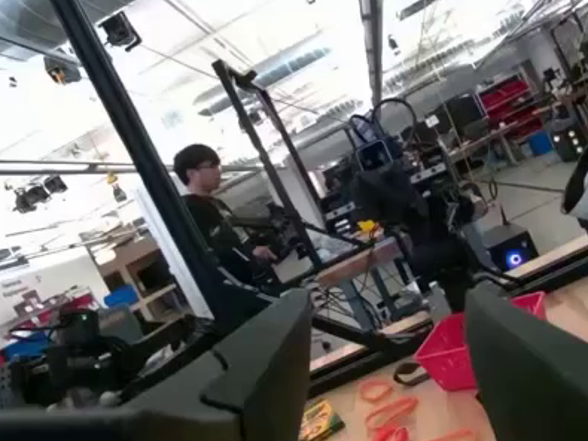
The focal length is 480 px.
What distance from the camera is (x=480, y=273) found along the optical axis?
29.10 inches

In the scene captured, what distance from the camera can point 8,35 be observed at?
2643mm

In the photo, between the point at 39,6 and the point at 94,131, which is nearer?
the point at 39,6

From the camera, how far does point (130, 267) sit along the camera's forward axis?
16.990 feet

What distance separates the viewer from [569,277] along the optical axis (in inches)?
27.27

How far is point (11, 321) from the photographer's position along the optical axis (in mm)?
4875

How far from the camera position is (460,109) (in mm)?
4979

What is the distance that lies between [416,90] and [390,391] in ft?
15.62

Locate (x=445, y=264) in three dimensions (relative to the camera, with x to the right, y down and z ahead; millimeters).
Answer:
(232, 67, 713)

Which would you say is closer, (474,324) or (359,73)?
(474,324)

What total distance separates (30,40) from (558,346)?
3145 millimetres

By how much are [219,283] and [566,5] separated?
17.646ft

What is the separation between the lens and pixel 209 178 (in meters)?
1.97

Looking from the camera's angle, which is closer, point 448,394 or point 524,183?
point 448,394

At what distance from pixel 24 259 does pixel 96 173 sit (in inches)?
44.31

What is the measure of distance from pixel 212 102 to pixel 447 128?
2.43 metres

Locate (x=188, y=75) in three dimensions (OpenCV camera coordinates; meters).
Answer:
(-0.950, -1.328, 4.579)

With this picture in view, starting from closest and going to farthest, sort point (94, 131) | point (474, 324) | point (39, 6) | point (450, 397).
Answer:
point (474, 324)
point (450, 397)
point (39, 6)
point (94, 131)

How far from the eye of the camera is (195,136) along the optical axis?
15.884ft

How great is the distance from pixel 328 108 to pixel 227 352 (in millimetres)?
5157

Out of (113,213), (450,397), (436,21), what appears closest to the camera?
(450,397)

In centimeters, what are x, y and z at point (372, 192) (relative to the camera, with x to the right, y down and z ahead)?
(9.9, -3.4, 59.3)

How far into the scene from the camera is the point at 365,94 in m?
5.02
